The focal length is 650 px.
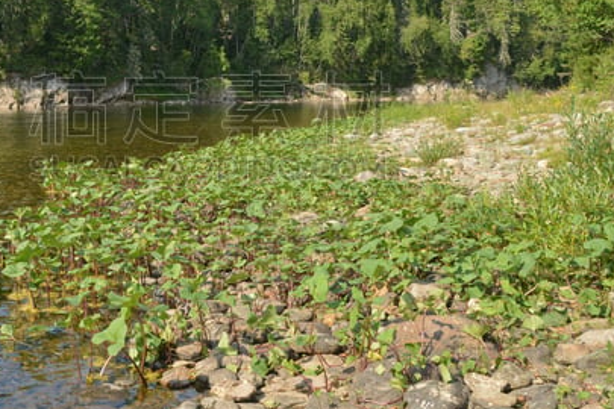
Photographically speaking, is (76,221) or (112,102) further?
(112,102)

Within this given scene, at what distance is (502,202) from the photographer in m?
9.71

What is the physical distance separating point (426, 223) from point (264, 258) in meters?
2.27

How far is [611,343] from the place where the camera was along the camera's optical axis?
6144 mm

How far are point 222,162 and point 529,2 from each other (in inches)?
846

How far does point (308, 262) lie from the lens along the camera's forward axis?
29.2 feet

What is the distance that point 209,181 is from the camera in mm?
14665

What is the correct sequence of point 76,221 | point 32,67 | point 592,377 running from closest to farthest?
point 592,377
point 76,221
point 32,67

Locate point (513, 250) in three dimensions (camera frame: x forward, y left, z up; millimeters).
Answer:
(7391, -2114, -449)

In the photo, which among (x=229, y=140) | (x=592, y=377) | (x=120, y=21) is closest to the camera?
(x=592, y=377)

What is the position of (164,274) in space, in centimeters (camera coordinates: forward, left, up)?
(881, 195, -95)

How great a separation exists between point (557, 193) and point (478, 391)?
157 inches

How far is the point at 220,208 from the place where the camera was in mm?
12441

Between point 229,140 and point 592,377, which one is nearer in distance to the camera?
point 592,377

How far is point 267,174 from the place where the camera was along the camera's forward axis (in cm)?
1527

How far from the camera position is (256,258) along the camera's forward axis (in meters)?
9.27

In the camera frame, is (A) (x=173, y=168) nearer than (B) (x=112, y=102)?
Yes

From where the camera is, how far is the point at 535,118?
1923 centimetres

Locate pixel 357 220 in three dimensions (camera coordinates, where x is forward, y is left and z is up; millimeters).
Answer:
(9906, -686, -205)

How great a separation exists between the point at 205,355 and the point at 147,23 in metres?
73.0

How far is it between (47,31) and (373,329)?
64.7 meters

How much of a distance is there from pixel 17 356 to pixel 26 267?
114 cm

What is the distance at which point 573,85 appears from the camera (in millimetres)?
26308
